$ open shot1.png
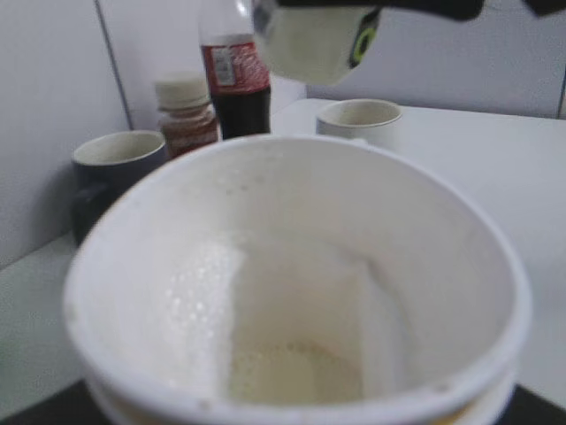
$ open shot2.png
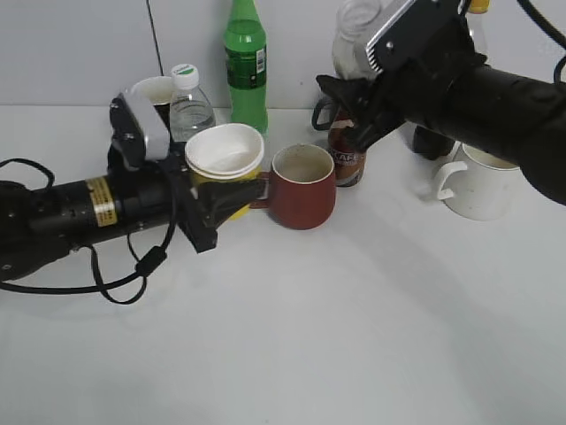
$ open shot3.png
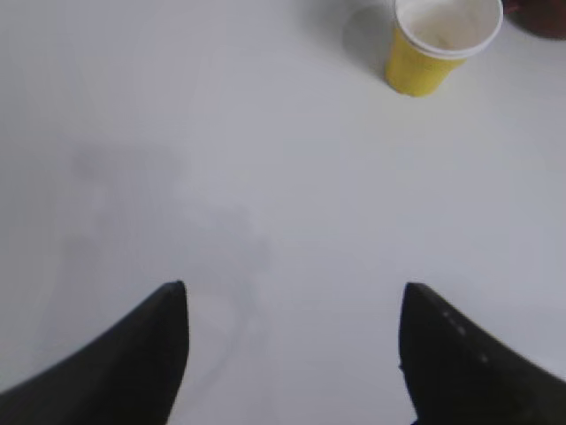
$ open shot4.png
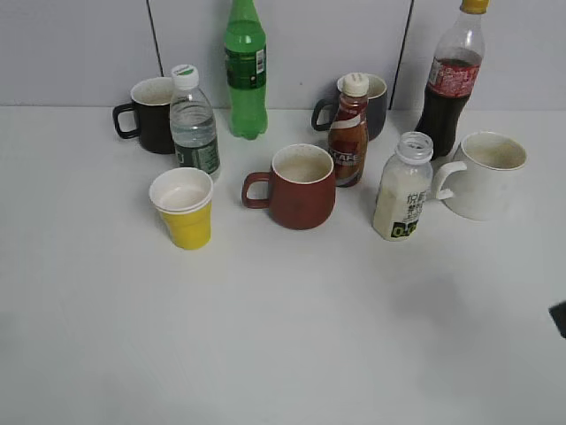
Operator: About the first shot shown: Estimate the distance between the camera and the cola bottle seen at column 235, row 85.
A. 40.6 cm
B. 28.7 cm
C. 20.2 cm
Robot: A
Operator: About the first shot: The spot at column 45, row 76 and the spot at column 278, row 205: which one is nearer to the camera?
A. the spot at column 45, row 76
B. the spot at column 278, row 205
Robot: B
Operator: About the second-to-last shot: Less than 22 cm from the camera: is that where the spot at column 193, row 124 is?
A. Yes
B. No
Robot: B
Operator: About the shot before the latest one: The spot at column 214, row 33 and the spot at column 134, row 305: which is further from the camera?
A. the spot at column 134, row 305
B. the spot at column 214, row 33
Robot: B
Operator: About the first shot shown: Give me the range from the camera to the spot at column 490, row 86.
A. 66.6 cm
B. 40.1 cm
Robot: A
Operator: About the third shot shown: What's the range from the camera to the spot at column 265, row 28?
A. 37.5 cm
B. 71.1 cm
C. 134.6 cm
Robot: A
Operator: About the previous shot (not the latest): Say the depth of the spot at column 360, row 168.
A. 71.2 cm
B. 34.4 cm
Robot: B
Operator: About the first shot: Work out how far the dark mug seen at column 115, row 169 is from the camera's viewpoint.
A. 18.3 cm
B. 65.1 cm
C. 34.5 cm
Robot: C
